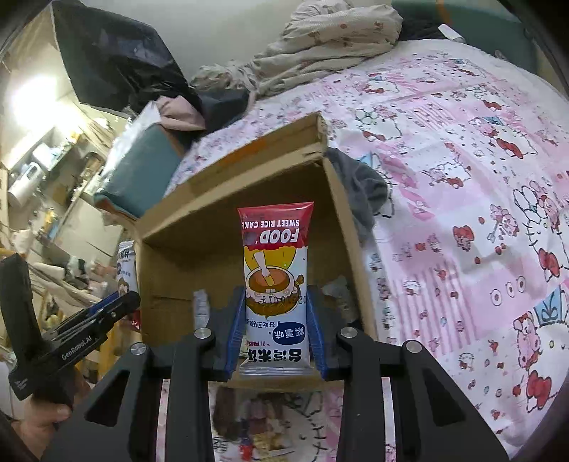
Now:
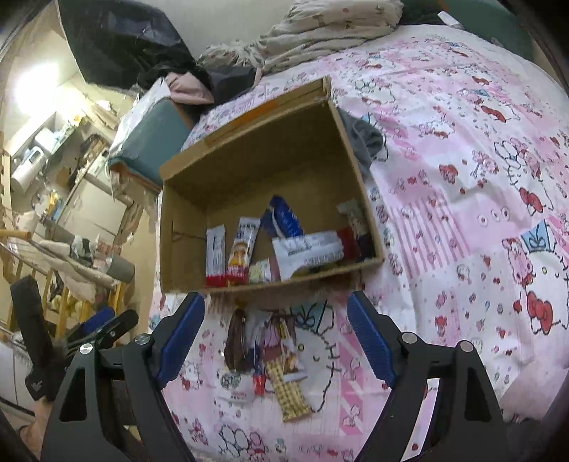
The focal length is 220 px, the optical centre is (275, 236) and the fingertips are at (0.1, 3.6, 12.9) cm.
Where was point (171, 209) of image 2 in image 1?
[150, 271]
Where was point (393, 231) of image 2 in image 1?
[395, 310]
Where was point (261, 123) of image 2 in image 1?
[248, 176]
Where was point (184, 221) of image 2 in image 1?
[164, 284]
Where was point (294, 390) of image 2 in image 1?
out of view
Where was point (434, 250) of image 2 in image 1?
[438, 334]
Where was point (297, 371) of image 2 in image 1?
[282, 448]
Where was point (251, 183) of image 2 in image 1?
[240, 242]
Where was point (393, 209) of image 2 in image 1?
[397, 283]
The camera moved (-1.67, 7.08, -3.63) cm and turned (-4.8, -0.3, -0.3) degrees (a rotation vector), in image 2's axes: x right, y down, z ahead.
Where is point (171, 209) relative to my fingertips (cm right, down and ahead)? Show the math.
Match in image 1: (150, 271)
Lens distortion: too large to triangulate
Estimated depth ≈ 32.4 cm
Right of the camera ≈ -16.7 cm
Down from the camera ≈ -4.4 cm
From the fingertips = (right, down, depth) − fingertips = (-16.7, -4.4, 32.4) − (0.1, 3.6, 12.9) = (-16.8, -8.0, 19.5) cm
Between the fingers? no
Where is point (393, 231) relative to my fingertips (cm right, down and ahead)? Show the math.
Match in image 1: (395, 310)
Lens distortion: too large to triangulate
Estimated depth ≈ 24.5 cm
Right of the camera ≈ 14.7 cm
Down from the camera ≈ -0.6 cm
From the fingertips = (right, down, depth) − fingertips = (14.7, -0.6, 24.5) − (0.1, 3.6, 12.9) = (14.6, -4.2, 11.6) cm
Between the fingers? no
